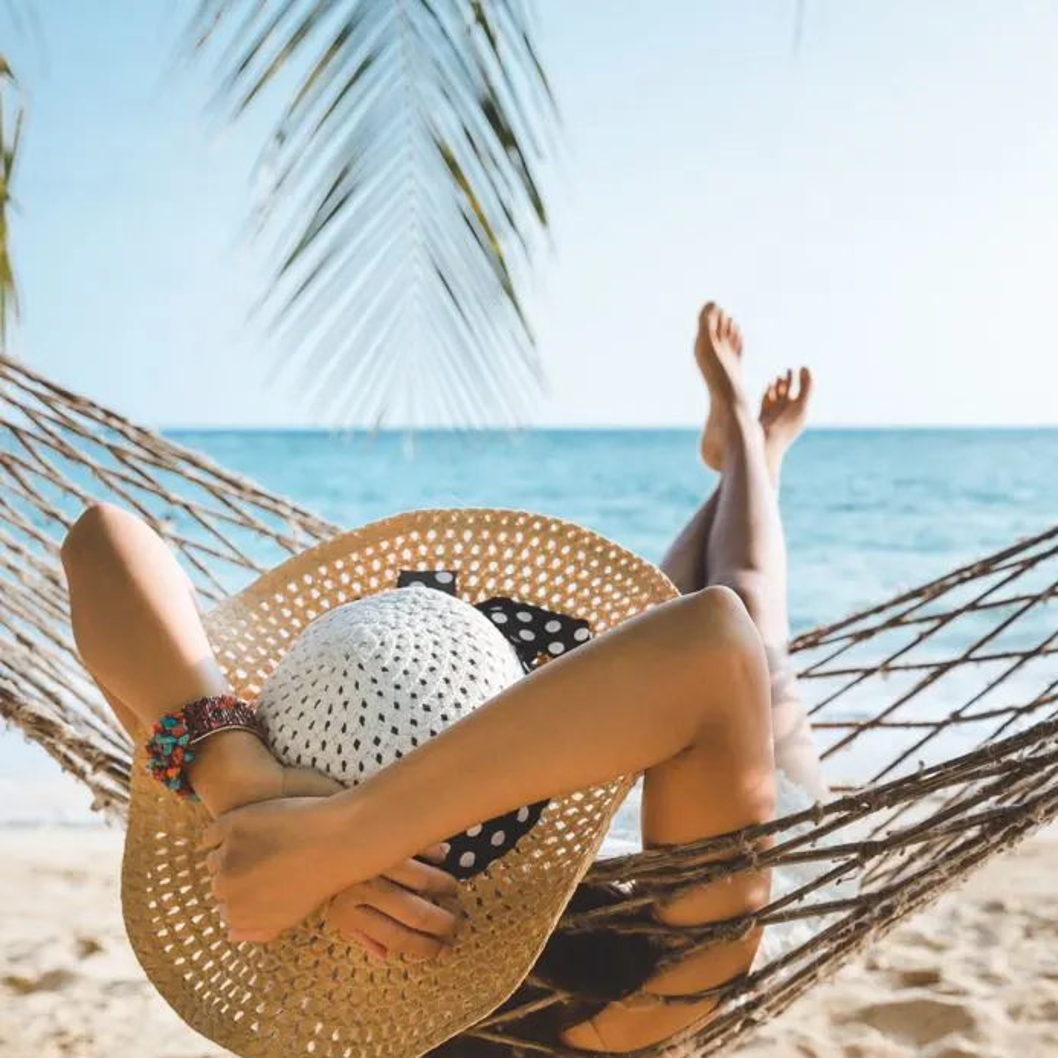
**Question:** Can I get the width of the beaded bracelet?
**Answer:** approx. 8 cm

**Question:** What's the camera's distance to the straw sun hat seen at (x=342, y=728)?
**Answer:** approx. 134 cm

